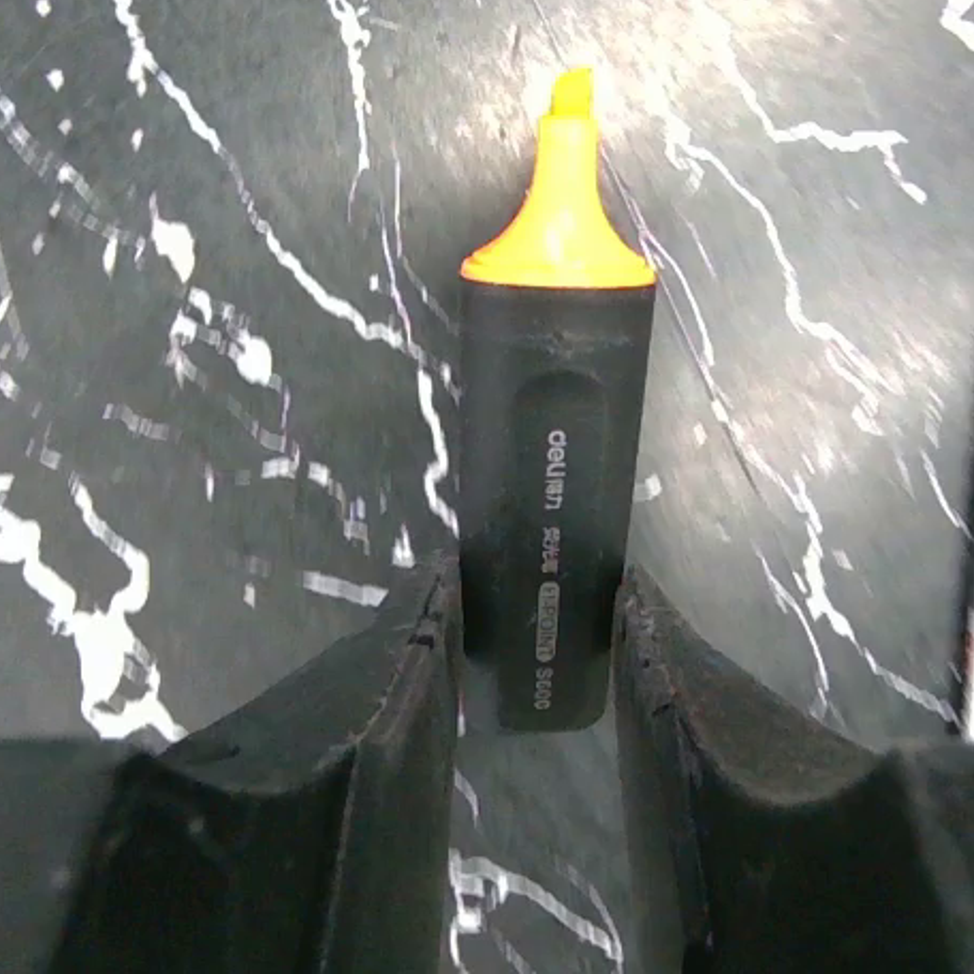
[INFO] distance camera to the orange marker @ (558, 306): 4.7 inches
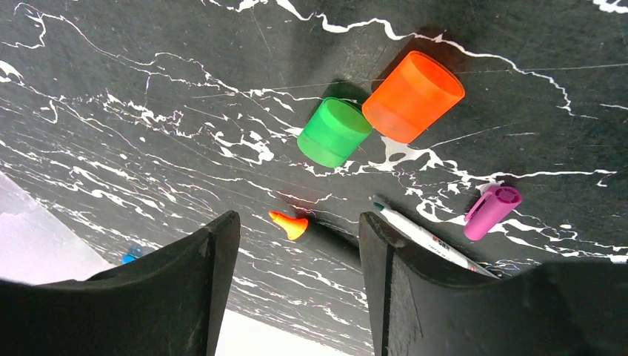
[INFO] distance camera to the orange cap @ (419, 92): 4.5 inches
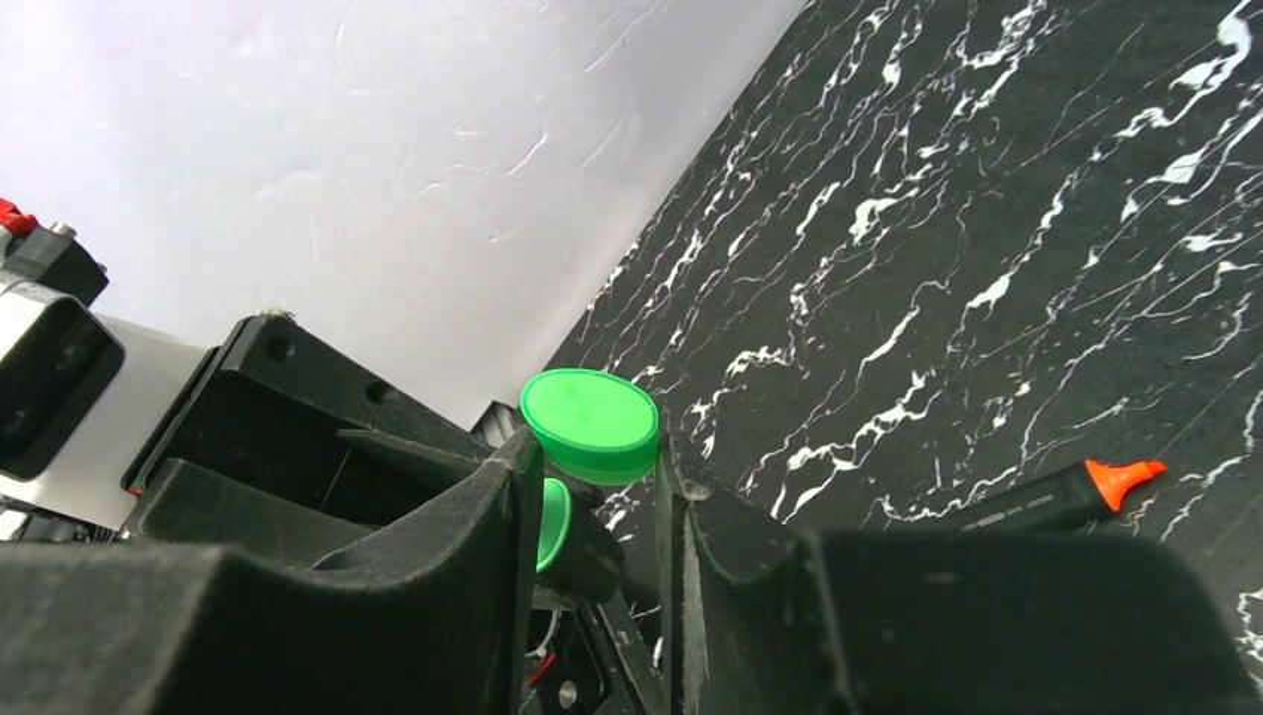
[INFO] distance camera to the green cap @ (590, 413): 4.8 inches
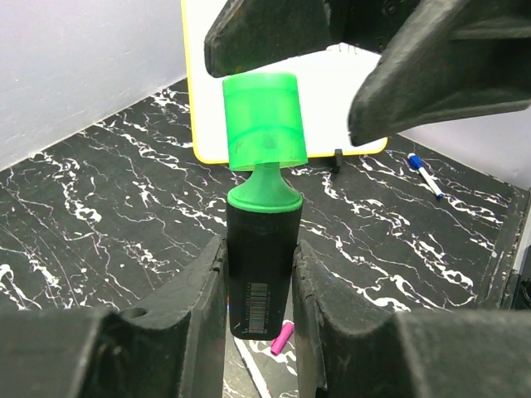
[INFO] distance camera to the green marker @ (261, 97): 4.5 inches
